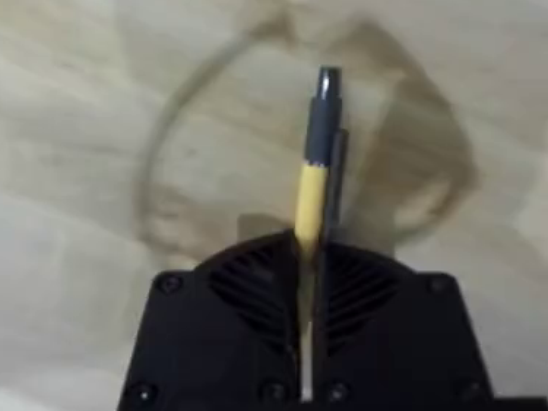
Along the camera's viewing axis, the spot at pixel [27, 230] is 218 mm out.
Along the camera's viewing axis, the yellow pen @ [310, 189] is 192 mm out.
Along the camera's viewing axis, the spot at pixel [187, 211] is 210 mm out.
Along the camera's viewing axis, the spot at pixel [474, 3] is 180 mm out.
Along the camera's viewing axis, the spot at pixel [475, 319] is 214 mm out.
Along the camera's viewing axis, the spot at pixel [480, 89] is 188 mm out.
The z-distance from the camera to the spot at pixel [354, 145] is 197 mm.
